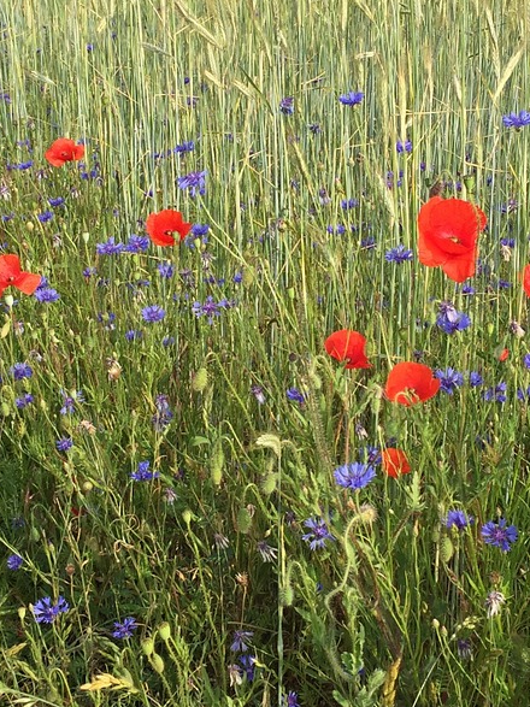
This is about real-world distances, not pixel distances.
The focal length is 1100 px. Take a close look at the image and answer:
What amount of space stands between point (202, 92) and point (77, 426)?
1.35 meters

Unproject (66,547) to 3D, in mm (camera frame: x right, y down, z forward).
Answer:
(-330, 322, 1841)

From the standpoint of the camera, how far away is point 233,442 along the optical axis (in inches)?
64.7

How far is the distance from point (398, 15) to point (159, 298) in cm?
73

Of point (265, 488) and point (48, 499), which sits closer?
point (265, 488)

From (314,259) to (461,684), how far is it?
0.90 metres

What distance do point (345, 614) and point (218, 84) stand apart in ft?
3.28

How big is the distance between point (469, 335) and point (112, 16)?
80.1 inches

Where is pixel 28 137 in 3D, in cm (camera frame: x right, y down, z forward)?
(-71, -65, 328)

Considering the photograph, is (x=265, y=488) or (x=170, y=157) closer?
(x=265, y=488)

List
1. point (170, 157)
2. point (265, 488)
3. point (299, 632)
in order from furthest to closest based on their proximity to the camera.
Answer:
point (170, 157)
point (299, 632)
point (265, 488)

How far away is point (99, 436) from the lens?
1.84 m

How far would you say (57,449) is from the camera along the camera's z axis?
184 cm

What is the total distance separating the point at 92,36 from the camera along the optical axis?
338 cm

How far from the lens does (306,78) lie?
2917 millimetres

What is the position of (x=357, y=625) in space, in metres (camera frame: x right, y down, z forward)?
(0.10, 0.30, 1.22)

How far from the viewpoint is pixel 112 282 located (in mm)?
2178

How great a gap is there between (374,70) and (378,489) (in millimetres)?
1736

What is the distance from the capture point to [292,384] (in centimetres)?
178

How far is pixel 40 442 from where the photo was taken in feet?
6.04

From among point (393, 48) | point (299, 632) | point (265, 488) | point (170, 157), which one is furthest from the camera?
point (170, 157)

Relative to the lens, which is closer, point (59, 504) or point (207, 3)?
point (59, 504)

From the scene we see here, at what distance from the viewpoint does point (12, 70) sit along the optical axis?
11.3 feet
